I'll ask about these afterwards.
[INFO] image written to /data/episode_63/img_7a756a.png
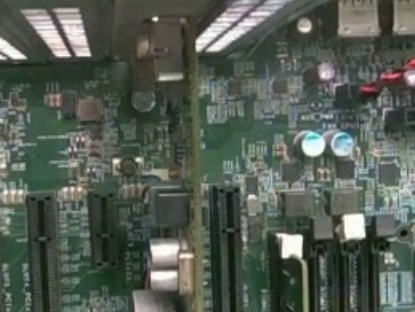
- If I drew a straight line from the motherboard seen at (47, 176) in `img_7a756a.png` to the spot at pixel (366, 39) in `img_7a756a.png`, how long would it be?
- 11.8 cm
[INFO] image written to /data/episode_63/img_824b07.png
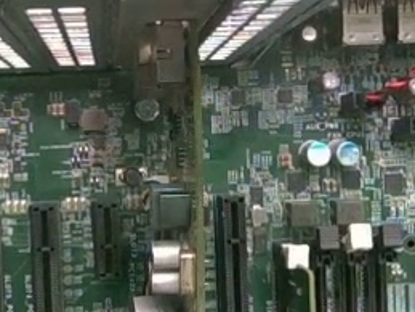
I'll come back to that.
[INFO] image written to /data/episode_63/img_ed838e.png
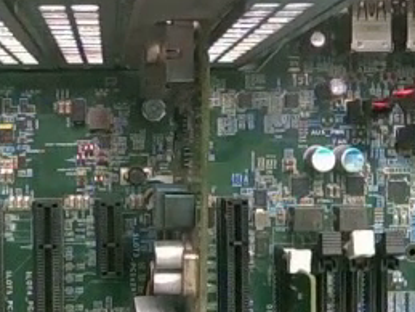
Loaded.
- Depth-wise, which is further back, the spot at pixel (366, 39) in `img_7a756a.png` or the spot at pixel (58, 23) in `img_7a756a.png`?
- the spot at pixel (366, 39) in `img_7a756a.png`
